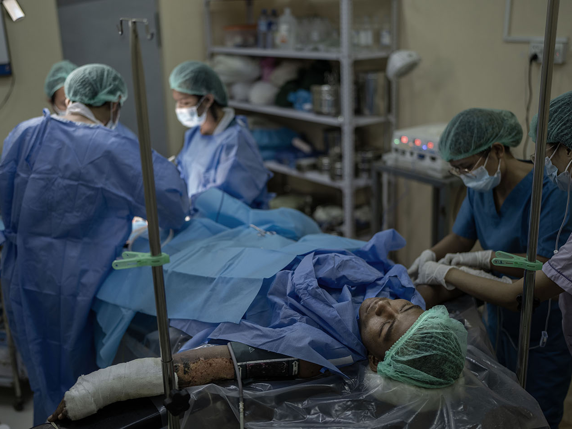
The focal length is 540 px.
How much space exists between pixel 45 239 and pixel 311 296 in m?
1.00

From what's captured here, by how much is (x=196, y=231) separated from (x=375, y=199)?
1.37 m

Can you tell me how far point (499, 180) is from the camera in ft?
5.57

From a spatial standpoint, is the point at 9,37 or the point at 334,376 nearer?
the point at 334,376

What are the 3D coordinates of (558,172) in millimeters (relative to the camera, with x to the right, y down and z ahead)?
(675, -105, 1341)

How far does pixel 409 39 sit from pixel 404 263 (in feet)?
4.52

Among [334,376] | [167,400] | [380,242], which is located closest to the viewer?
[167,400]

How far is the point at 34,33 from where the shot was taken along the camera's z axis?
127 inches

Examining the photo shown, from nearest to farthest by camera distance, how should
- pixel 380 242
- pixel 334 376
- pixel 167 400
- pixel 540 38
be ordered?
1. pixel 167 400
2. pixel 334 376
3. pixel 380 242
4. pixel 540 38

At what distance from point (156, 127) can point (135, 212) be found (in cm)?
211

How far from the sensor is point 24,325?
1.97 m

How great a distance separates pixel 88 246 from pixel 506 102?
207 cm

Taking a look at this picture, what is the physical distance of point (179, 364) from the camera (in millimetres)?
1263

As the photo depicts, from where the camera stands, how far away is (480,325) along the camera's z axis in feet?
5.02

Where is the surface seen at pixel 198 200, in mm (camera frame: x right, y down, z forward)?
(-373, -58, 2299)

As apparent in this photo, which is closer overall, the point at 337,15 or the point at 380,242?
the point at 380,242

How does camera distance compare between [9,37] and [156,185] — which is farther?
[9,37]

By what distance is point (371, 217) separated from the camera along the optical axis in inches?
135

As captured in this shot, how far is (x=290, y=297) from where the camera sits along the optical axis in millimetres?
1489

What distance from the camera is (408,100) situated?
3.20 meters

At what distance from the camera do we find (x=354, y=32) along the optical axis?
10.3ft

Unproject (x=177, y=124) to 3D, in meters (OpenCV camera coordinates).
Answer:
(-0.80, -0.67, 3.96)

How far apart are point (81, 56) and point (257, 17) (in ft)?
4.45
